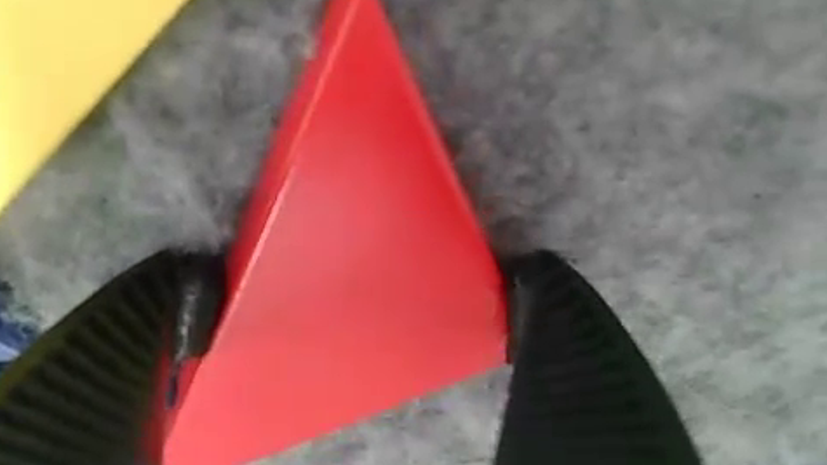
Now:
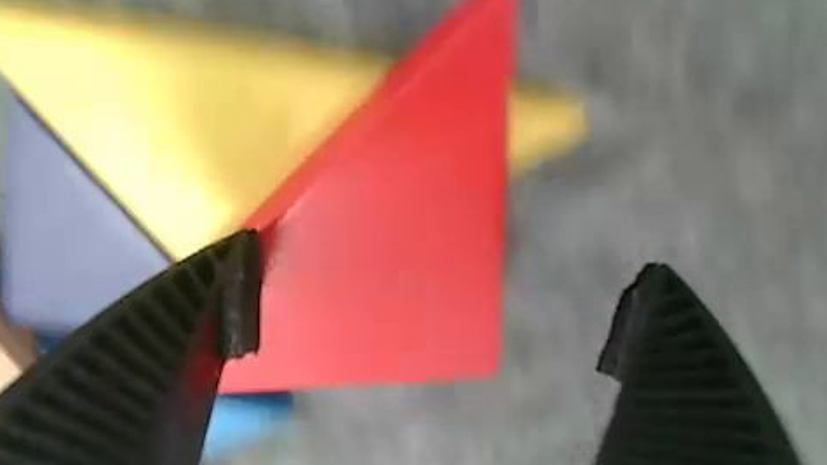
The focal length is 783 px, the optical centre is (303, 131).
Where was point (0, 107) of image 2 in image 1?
out of view
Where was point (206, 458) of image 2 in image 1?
hidden
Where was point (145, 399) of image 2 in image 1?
on the gripper
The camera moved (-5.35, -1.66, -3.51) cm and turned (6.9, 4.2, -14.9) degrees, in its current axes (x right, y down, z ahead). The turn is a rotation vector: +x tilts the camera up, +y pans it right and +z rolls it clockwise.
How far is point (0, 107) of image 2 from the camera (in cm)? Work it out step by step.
In image 1: out of view, so can't triangulate
Estimated depth ≈ 13.2 cm
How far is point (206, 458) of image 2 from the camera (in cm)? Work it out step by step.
In image 1: hidden, so can't triangulate
Estimated depth ≈ 16.4 cm
